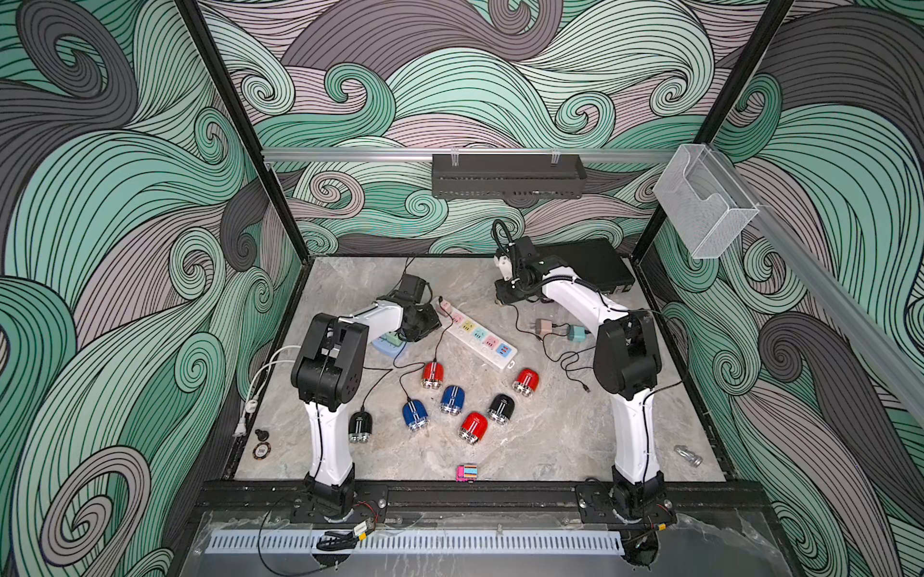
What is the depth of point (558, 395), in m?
0.914
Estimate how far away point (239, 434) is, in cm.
88.2
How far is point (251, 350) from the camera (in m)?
0.967
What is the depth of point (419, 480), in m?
0.790
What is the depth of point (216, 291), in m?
0.829
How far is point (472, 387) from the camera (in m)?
0.928
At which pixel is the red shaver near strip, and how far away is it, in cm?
(433, 372), 91.9 cm
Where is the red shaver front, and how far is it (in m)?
(475, 426), 0.829 m
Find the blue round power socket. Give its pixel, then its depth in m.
(385, 347), 0.972 m
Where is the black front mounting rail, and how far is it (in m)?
(491, 503), 0.762 m
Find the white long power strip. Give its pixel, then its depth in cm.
(473, 338), 99.0 cm
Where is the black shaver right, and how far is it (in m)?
(501, 407), 0.860 m
